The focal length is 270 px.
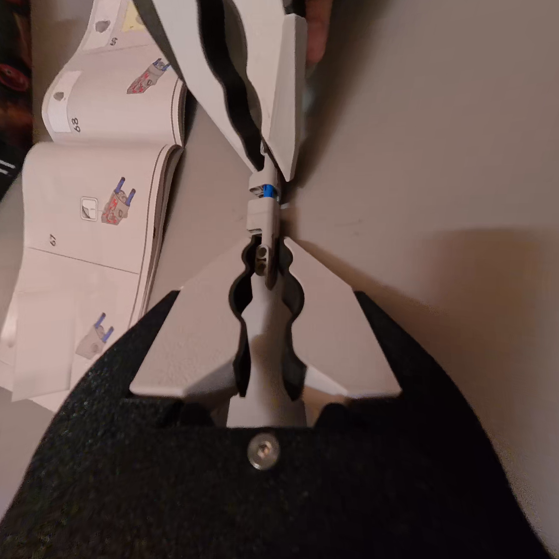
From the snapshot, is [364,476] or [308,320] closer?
[364,476]

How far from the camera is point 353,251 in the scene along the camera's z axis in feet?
0.476

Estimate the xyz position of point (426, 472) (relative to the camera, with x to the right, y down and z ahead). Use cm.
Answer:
(2.6, 3.4, 5.1)

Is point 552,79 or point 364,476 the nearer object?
point 364,476

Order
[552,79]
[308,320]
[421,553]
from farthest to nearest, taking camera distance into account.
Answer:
[552,79]
[308,320]
[421,553]

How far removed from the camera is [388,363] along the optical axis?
0.242ft

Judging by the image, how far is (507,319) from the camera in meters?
0.126

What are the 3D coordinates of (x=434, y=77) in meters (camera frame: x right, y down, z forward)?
(0.082, -0.108, 0.142)

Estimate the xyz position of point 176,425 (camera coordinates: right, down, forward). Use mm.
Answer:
(-24, 33, 61)

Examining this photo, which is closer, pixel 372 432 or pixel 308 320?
pixel 372 432

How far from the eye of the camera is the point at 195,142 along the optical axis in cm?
17.8

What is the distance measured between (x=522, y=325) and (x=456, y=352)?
29 millimetres

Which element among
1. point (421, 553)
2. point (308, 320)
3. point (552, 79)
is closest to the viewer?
point (421, 553)

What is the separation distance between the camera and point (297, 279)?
0.334 feet

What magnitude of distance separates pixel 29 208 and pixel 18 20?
0.197 m

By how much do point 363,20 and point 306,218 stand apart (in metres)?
0.125

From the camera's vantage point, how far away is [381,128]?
0.482 feet

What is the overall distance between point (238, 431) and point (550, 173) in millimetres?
169

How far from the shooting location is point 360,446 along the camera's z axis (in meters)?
0.053

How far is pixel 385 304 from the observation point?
0.455 feet

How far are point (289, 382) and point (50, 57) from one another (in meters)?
0.354

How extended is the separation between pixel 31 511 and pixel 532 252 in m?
0.182

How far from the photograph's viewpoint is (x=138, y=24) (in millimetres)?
201
